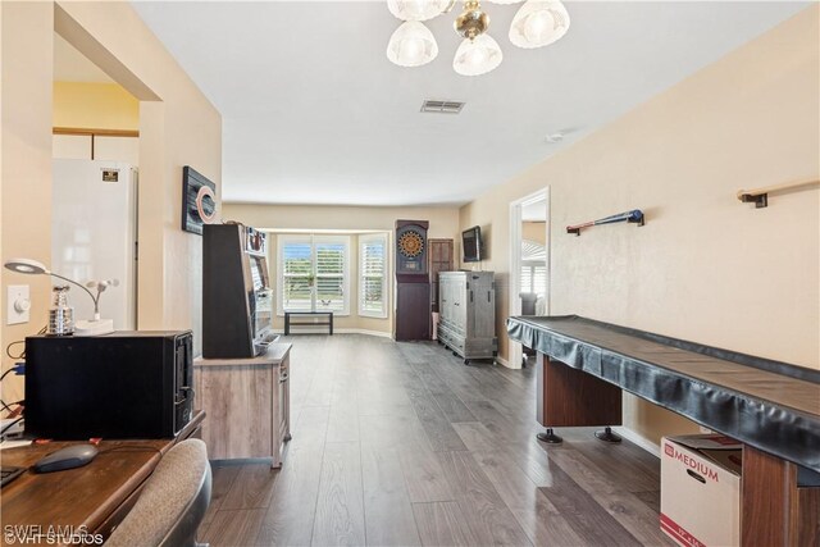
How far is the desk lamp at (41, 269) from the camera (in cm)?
131.7
